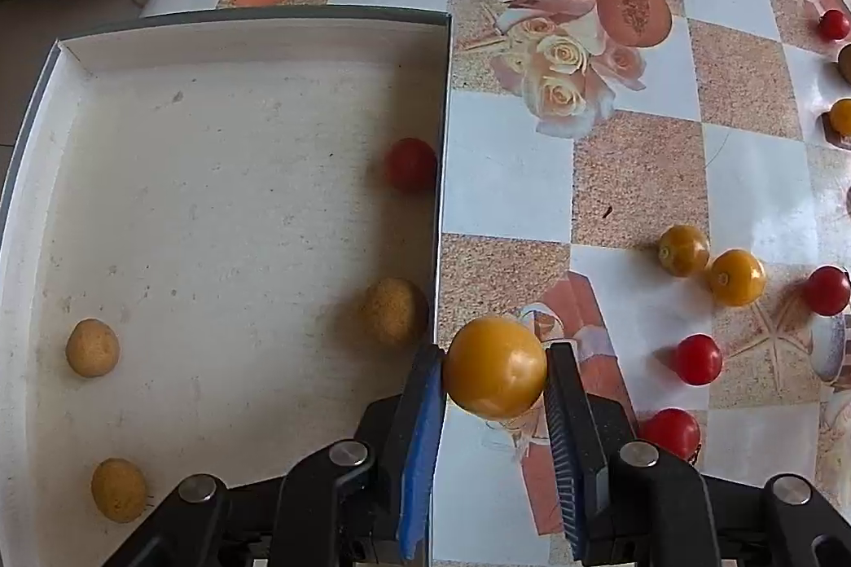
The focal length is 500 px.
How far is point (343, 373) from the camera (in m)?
0.179
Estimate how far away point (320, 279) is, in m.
0.188
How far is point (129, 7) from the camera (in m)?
0.877
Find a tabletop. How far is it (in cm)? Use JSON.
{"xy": [646, 178], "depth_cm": 21.6}
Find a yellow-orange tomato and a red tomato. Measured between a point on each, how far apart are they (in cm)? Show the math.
Yellow-orange tomato: pixel (495, 366), depth ≈ 11.0 cm
Red tomato: pixel (410, 164), depth ≈ 19.0 cm
Offset across the image ≈ 6.4 cm
Depth offset = 19.0 − 11.0 = 8.0 cm
Distance = √(offset across the image² + depth offset²) = √(6.4² + 8.0²) = 10.2 cm
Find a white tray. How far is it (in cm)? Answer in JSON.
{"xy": [214, 32], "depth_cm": 19.2}
